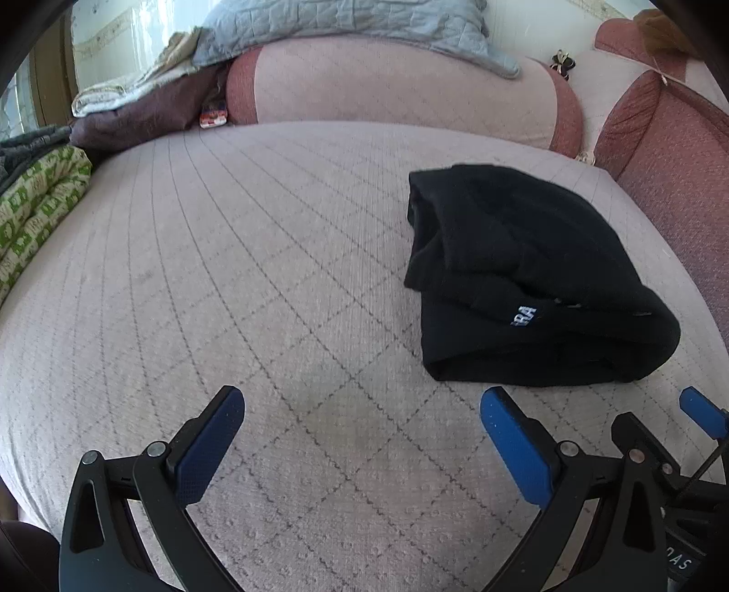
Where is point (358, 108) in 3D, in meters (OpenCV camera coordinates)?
(-0.007, -0.374, 0.436)

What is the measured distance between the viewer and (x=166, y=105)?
0.34m

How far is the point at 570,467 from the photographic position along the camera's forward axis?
2.02 inches

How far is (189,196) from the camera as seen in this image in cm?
24.8

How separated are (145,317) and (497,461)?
0.23 m

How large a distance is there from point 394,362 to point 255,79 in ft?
1.92

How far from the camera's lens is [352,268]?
0.18m

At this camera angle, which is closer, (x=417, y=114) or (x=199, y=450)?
(x=199, y=450)

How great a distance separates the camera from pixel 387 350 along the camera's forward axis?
0.485 feet

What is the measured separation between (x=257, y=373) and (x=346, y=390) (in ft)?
0.15

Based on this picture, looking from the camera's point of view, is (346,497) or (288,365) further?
(288,365)

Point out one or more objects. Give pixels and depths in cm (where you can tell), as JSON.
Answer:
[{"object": "green patterned cushion", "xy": [41, 210]}, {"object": "pants", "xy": [523, 278], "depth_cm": 11.2}]

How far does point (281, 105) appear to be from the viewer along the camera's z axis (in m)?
0.43

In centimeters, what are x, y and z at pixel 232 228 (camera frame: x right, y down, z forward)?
(-10.7, -6.5, 21.0)

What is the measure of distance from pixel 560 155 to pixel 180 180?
26.52 inches

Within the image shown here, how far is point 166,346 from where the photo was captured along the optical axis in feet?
0.46

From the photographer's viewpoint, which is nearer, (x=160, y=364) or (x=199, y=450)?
(x=199, y=450)

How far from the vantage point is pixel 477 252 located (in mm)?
117
